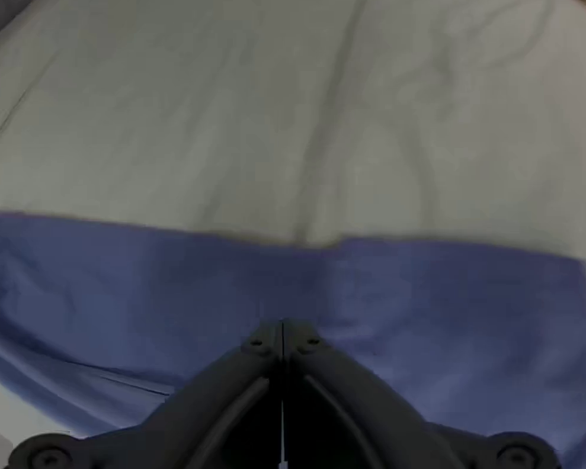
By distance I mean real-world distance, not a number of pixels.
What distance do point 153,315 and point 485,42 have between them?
0.416m

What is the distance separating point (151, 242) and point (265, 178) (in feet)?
0.335

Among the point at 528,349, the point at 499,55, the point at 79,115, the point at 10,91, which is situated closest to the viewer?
the point at 528,349

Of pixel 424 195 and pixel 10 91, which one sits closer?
pixel 424 195

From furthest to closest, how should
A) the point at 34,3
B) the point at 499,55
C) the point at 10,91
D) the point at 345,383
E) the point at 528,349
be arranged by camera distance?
the point at 34,3 → the point at 10,91 → the point at 499,55 → the point at 528,349 → the point at 345,383

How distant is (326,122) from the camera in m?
0.272

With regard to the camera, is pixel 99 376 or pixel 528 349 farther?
pixel 99 376

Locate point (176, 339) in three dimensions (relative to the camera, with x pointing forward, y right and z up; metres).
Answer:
(0.202, -0.073, -0.068)

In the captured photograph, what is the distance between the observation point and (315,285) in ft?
0.705

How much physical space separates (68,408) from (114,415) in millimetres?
39

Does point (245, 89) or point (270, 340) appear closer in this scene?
point (270, 340)

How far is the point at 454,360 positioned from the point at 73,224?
1.040ft

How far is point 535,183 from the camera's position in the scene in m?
0.222

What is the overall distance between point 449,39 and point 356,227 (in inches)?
9.92

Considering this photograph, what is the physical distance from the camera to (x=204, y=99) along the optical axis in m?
0.307

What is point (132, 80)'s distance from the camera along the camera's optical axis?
1.125 feet

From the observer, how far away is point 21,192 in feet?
0.975

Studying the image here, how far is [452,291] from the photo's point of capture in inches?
7.82

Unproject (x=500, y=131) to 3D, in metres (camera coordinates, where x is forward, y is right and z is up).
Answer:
(0.246, 0.181, 0.082)

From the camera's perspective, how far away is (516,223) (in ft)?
0.699

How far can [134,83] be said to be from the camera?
0.340 m

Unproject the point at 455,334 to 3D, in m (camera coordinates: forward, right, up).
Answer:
(0.186, 0.098, -0.063)

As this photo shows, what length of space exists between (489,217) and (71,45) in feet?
2.094
